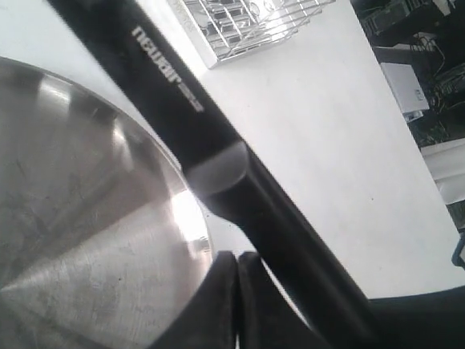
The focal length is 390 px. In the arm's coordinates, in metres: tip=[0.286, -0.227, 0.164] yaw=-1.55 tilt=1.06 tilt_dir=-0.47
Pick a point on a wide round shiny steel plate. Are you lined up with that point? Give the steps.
Wide round shiny steel plate: pixel (93, 246)
Where the gripper would land, going straight down: (237, 280)
Error right in the image: about 0.006 m (measured in the arm's xy plane; from this camera angle, the point appears left of the landing spot)
Error up in the image: about 0.050 m
Image right, in the arm's axes = (cos(yaw), sin(yaw)) = (cos(-1.55), sin(-1.55)) = (0.021, -1.000)
Image up, in the arm's axes = (-sin(yaw), cos(yaw)) = (1.000, 0.021)
Move = error right * image right + error up * image up = 0.006 * (0.021, -1.000) + 0.050 * (1.000, 0.021) = (0.050, -0.005) m
Goal = tip + move = (0.286, -0.227) + (0.050, -0.005) = (0.336, -0.232) m
Distance to move = sqrt(0.050^2 + (-0.005)^2) = 0.050 m
Lined up (within 0.02 m)? 0.050 >= 0.02, so no
